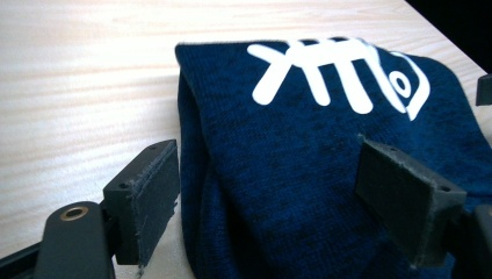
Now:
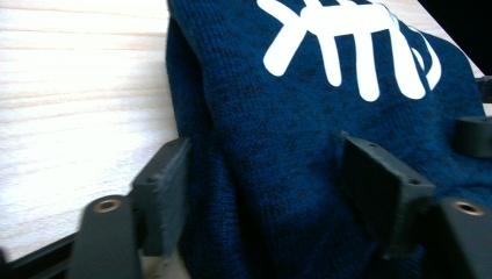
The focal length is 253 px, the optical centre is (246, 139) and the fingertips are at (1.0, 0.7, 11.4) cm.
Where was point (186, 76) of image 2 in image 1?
[191, 115]
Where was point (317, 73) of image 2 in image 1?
[304, 97]
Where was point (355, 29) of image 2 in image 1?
[336, 59]
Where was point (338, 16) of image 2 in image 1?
[319, 51]
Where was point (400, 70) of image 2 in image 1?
[386, 89]
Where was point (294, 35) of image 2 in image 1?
[280, 69]
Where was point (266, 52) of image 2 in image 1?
[255, 86]
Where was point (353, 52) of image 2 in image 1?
[337, 77]
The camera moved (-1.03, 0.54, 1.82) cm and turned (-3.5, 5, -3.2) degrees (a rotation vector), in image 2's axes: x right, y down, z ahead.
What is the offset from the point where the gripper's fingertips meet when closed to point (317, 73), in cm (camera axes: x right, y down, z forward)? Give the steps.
Match in image 1: (304, 97)
Lens distortion: small
Corrected for the turn = (304, 97) rotated by (3.5, -5, 3.2) degrees = (284, 84)
Disparity in x = 284 - 317 = -33 px
Pixels from centre = 284 - 246 = 38 px
Depth = (focal length × move right - pixels from centre × move ahead) / disparity = (253 × (-1.03) - 38 × 1.82) / (-33) = (-260.59 - 69.16) / (-33) = -329.75 / (-33) = 10.0 cm
Right of the camera = (x - centre x) × depth / focal length = (317 - 246) × 10.0 / 253 = 2.8 cm
Down from the camera = (y - centre y) × depth / focal length = (73 - 139) × 10.0 / 253 = -2.6 cm
Offset = (right, down, depth) - fingertips = (2.8, -2.6, 10.0) - (1.0, 0.7, 11.4) = (1.8, -3.3, -1.4) cm
Between the fingers? no
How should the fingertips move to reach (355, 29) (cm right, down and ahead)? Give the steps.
Match in image 1: (336, 59)
Lens distortion: small
Corrected for the turn = (336, 59) rotated by (3.5, -5, 3.2) degrees = (318, 49)
Disparity in x = 318 - 355 = -37 px
Pixels from centre = 318 - 246 = 72 px
Depth = (focal length × move right - pixels from centre × move ahead) / disparity = (253 × (-1.03) - 72 × 1.82) / (-37) = (-260.59 - 131.04) / (-37) = -391.63 / (-37) = 10.6 cm
Right of the camera = (x - centre x) × depth / focal length = (355 - 246) × 10.6 / 253 = 4.6 cm
Down from the camera = (y - centre y) × depth / focal length = (29 - 139) × 10.6 / 253 = -4.6 cm
Offset = (right, down, depth) - fingertips = (4.6, -4.6, 10.6) - (1.0, 0.7, 11.4) = (3.6, -5.3, -0.8) cm
Between the fingers? no
